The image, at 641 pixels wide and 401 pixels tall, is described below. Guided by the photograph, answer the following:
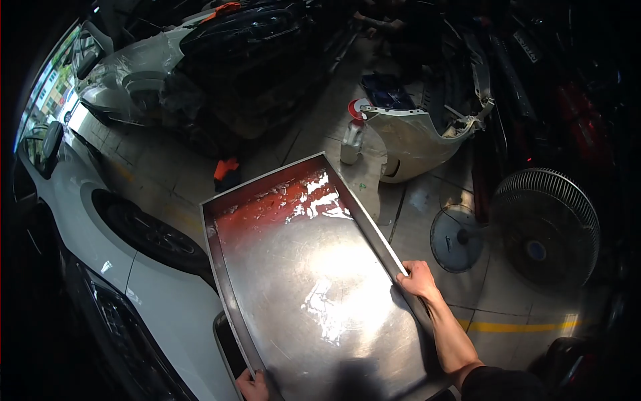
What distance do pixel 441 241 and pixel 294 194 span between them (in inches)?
39.33

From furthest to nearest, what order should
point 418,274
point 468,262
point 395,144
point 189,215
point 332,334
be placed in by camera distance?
point 189,215, point 468,262, point 395,144, point 332,334, point 418,274

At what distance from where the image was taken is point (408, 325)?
46.1 centimetres

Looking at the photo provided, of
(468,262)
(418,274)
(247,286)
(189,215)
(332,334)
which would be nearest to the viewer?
(418,274)

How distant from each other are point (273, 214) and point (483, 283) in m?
1.446

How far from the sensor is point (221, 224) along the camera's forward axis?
642 mm

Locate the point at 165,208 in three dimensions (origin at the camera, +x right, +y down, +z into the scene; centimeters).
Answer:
(-128.5, 9.5, 125.3)

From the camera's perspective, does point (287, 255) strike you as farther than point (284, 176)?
No

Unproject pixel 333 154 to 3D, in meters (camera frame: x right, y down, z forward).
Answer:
(0.036, -0.277, 1.330)

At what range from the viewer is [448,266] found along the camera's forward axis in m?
1.102

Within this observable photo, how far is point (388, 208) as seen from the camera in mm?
1238

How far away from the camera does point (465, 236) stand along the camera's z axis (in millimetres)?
1121

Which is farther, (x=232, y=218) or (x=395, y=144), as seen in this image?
(x=395, y=144)

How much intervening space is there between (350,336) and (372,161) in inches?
42.91

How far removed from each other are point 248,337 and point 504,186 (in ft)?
3.021

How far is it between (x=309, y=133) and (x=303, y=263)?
1.033 m

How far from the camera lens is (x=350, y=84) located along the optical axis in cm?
156.8

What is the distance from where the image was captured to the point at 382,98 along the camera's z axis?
1.467 metres

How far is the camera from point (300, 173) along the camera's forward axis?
718 millimetres

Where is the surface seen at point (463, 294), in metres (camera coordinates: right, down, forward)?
(0.932, 0.674, 1.069)

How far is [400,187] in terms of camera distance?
1282 mm

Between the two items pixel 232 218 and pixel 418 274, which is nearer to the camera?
pixel 418 274

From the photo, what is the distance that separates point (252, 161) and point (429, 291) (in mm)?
1228
